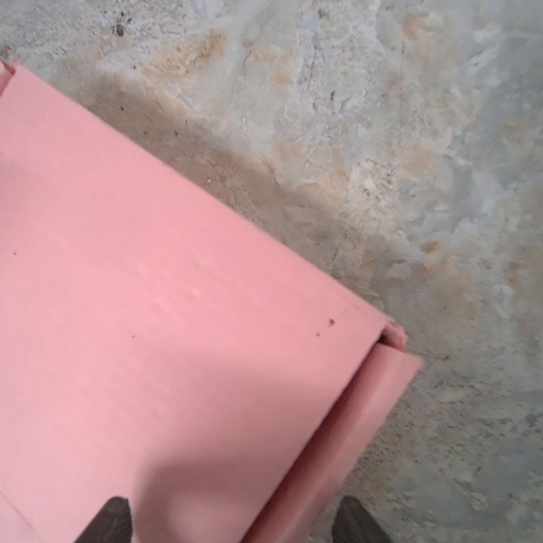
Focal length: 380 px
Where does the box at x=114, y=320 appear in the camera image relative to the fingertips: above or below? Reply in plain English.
The box at x=114, y=320 appears above the fingertips in the camera image.
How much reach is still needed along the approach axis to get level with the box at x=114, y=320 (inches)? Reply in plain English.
Counting only the direction the gripper points, the box is ahead of the jaw tips by 1.4 in.
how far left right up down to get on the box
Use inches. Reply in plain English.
The planar move that aligns the end effector with the box is 1.2 in left and 1.3 in up.
